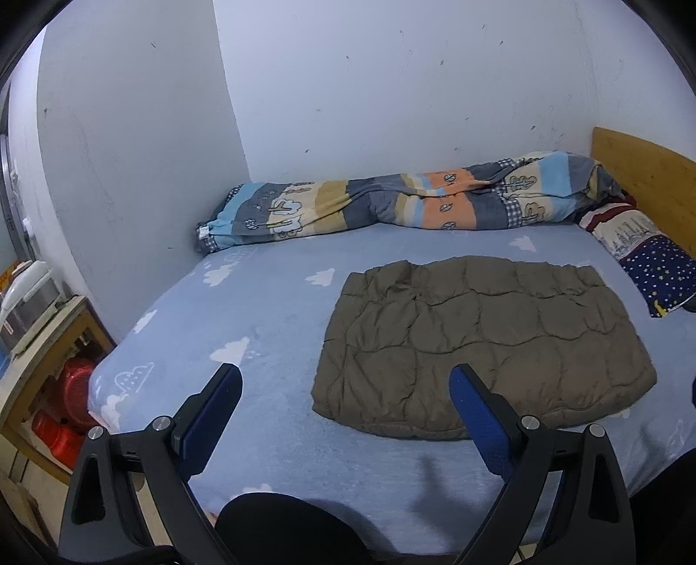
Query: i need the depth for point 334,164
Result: The depth is 48.7 inches.
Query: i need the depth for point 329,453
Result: The depth is 12.1 inches.
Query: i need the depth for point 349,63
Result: The depth is 35.7 inches.
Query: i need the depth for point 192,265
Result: The depth is 37.2 inches.
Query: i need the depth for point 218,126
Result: The depth is 40.3 inches.
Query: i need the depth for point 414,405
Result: The depth is 10.9 inches.
